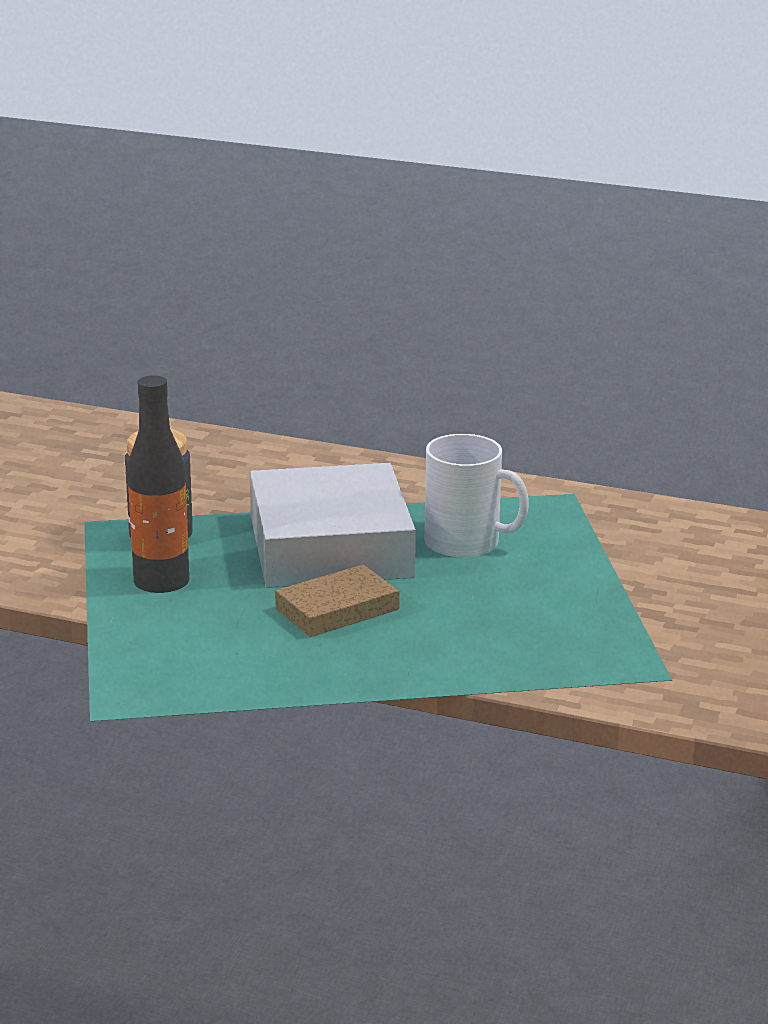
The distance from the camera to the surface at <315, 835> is 3.3 metres.
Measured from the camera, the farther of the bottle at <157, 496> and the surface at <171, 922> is the surface at <171, 922>.
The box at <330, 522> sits 2.2 metres from the camera.
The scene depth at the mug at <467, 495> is 2.2 metres.
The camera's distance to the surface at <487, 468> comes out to 2.2 metres.
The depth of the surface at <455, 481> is 2.2 metres.
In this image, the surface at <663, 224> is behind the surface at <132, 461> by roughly 4.1 metres.
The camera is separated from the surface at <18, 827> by 3.4 metres.
